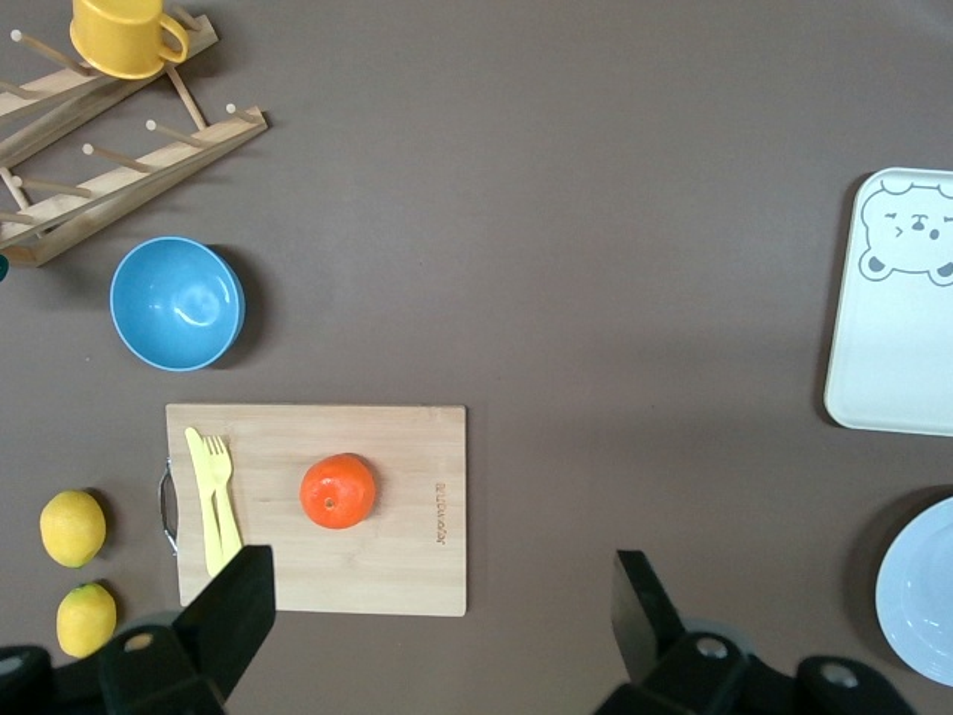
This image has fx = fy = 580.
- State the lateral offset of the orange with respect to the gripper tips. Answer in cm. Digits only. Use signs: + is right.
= -13.2
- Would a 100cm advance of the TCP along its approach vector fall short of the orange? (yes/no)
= No
